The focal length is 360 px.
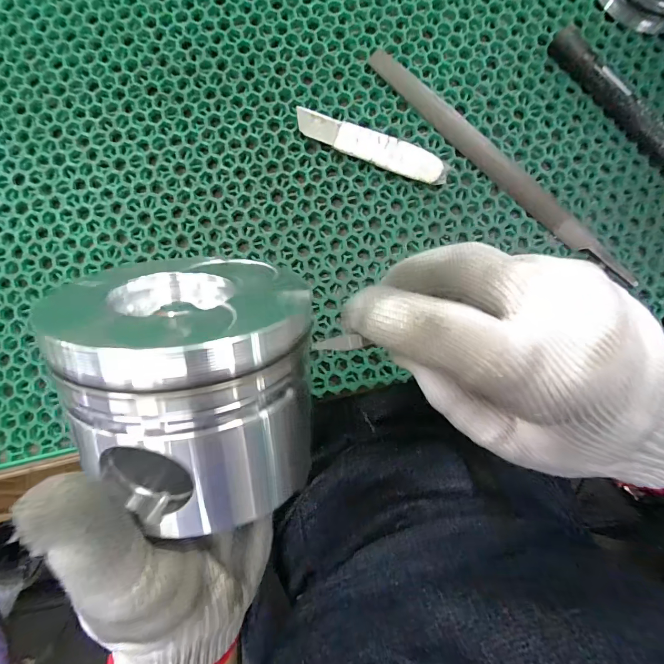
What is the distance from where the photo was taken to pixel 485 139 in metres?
0.259

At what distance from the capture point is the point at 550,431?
0.122 meters

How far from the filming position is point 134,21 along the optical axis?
26.3 centimetres

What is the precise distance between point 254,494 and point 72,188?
24.6cm

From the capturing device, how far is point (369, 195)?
0.259 m

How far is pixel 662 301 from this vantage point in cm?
25.8

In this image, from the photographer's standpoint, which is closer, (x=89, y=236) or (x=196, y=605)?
(x=196, y=605)

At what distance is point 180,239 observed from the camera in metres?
0.253

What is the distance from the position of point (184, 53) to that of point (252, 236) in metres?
0.144

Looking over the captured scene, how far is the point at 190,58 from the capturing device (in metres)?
0.262

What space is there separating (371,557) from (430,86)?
0.341 m

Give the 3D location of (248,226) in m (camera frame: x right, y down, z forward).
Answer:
(-0.059, -0.074, 0.255)

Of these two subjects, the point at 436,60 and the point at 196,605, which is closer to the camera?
the point at 196,605

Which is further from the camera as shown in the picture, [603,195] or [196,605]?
[603,195]

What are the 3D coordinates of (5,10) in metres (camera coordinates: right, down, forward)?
(-0.237, -0.234, 0.262)

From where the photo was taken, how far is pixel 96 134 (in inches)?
10.08

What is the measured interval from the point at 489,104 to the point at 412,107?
0.186 ft

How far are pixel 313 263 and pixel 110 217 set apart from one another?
5.72 inches

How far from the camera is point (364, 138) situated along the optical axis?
9.91 inches

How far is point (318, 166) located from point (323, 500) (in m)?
0.284

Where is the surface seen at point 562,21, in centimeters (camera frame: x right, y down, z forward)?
(17.1, -23.0, 26.7)
